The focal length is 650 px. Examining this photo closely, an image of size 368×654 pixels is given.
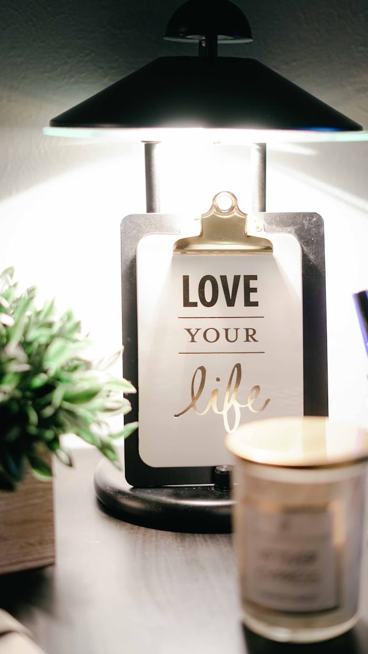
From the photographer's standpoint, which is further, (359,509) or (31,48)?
(31,48)

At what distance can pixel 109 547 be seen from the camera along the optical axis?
1.93 ft

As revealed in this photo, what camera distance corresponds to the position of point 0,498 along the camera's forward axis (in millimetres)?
540

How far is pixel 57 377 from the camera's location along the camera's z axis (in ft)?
1.72

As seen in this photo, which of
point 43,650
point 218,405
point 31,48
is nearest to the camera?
point 43,650

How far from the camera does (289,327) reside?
690 mm

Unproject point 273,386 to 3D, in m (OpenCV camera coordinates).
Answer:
(0.10, 0.06, 0.69)

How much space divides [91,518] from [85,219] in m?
0.40

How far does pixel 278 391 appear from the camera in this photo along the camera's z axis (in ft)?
2.26

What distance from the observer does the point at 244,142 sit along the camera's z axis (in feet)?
2.56

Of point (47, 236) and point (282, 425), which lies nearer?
point (282, 425)

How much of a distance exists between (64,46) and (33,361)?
1.64 ft

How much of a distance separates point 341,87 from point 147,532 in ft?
2.04

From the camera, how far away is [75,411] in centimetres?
52

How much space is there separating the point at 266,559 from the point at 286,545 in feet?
0.06

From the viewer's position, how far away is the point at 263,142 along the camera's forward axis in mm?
759

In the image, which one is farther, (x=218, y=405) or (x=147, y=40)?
(x=147, y=40)

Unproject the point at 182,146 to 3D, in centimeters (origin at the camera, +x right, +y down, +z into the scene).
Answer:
(0, -24, 85)

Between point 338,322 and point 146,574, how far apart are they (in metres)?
0.50

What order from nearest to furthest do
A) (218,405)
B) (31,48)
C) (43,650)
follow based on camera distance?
1. (43,650)
2. (218,405)
3. (31,48)

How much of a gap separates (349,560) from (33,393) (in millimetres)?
269

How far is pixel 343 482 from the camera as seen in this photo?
441 millimetres

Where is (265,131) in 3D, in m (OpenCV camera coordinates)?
(0.07, -0.18, 0.58)
